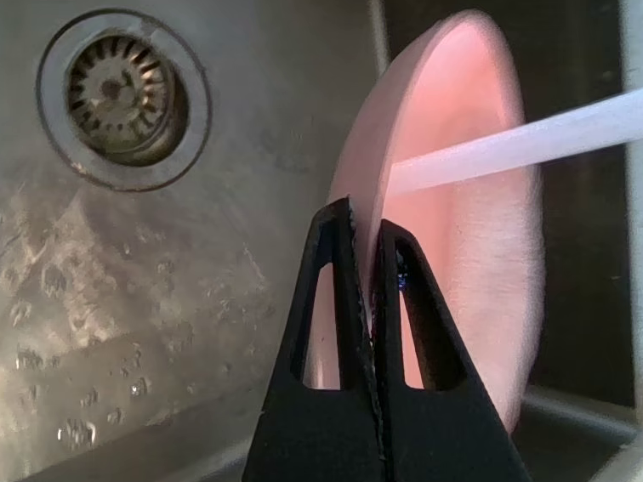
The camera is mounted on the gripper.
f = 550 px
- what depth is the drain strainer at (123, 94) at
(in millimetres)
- About 372 millimetres
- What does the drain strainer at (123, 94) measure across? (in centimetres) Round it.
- About 12 centimetres
